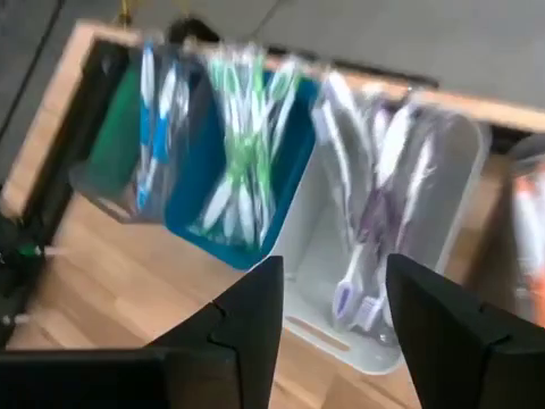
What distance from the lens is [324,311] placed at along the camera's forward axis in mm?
347

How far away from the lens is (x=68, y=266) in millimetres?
552

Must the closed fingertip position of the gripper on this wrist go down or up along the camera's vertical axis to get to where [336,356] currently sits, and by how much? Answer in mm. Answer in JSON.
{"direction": "down", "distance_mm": 88}

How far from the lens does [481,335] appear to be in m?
0.058

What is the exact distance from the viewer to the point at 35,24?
8.662ft

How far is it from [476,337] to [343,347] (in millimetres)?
237

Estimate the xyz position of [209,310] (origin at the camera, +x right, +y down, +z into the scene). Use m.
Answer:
(-0.012, 0.020, 0.072)

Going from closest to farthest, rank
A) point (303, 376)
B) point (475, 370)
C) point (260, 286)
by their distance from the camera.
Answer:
point (475, 370)
point (260, 286)
point (303, 376)

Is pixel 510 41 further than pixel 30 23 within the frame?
No

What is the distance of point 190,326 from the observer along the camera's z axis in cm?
6.6

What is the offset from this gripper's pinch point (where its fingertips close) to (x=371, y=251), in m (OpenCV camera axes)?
(0.060, 0.020, 0.185)

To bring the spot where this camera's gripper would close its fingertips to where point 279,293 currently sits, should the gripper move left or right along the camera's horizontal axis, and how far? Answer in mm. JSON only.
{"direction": "left", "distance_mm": 19}

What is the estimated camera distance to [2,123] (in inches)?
101.99

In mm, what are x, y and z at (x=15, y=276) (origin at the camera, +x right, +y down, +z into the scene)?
(-367, 103, 560)

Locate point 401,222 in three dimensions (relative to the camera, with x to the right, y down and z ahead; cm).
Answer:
(9.9, 1.4, 27.5)

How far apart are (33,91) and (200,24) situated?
8.145ft

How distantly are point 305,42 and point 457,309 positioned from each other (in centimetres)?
160.2

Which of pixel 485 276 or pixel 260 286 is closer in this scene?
pixel 260 286

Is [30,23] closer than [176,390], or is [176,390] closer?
[176,390]

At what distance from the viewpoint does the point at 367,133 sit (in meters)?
0.286

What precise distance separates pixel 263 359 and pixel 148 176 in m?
0.408

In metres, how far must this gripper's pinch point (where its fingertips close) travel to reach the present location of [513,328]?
0.053

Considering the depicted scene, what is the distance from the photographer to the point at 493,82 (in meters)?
1.105

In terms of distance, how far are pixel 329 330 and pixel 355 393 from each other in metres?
0.071

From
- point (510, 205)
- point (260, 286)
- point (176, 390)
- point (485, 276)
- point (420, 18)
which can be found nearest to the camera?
point (176, 390)

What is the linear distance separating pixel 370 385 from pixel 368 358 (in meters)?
0.077

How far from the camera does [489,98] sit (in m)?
1.101
